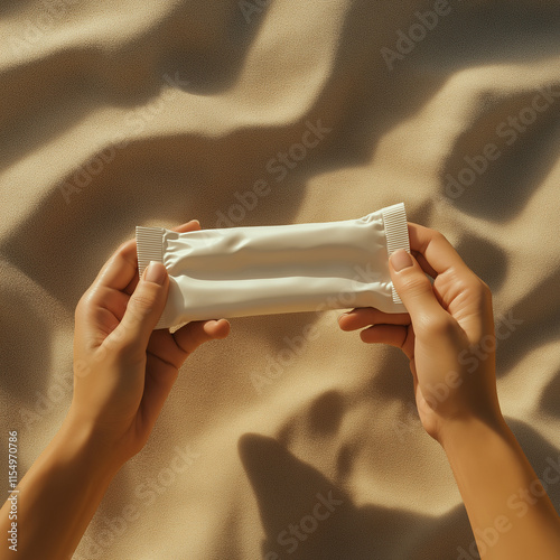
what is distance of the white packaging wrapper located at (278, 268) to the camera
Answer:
49.6cm
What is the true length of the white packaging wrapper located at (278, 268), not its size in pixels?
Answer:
17.0cm
